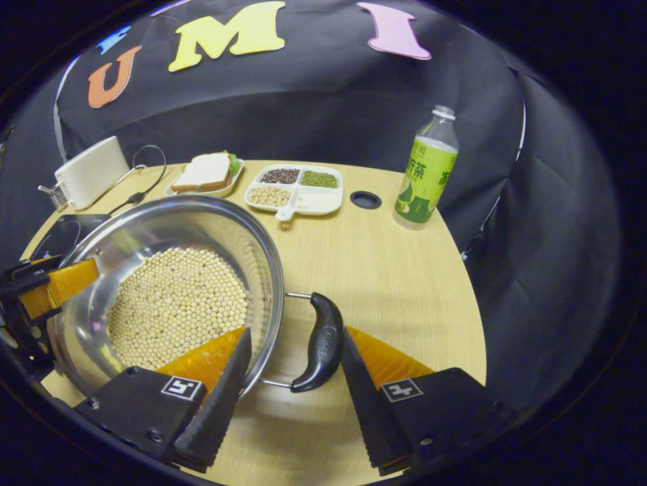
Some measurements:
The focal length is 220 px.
depth reading for the point at (129, 258) = 20.0 cm
the point at (212, 189) distance from viewpoint = 33.5 cm
distance from the point at (212, 189) to the point at (352, 247) = 26.4 cm
the point at (321, 154) distance to camera = 56.2 cm
farther one between the point at (354, 136) and the point at (352, 247) = the point at (354, 136)
camera range to the point at (325, 95) = 42.8 cm
